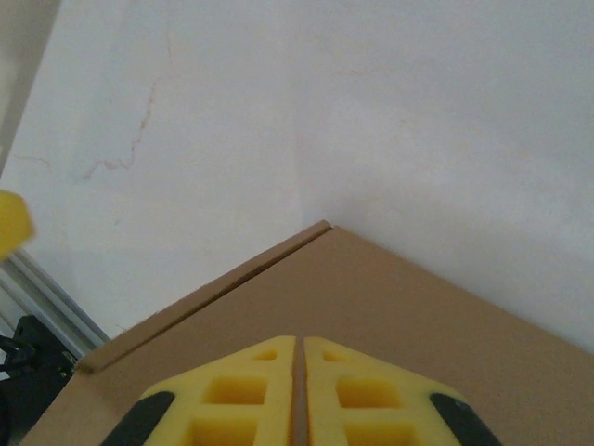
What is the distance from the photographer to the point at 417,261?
9.03 inches

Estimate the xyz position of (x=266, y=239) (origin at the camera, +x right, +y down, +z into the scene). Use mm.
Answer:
(-22, 12, 277)

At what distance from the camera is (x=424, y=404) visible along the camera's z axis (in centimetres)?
6.0

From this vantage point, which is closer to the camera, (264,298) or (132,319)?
(264,298)

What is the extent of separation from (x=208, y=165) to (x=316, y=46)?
0.415 ft

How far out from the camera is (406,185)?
0.772ft

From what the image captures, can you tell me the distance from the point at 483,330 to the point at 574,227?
8.3 cm

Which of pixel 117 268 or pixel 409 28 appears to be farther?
pixel 117 268

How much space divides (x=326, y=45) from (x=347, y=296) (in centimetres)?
19.1

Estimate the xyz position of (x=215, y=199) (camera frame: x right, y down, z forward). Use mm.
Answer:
(-65, -20, 301)

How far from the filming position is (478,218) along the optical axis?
216 mm

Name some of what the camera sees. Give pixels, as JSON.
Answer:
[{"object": "box lid", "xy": [418, 316]}]

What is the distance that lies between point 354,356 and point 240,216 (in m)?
0.22

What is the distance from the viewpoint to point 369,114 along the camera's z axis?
249mm

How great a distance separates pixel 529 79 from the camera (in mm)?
209

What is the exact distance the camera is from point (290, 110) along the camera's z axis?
0.904 feet

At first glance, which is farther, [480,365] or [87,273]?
[87,273]

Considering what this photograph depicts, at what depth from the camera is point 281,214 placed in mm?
273
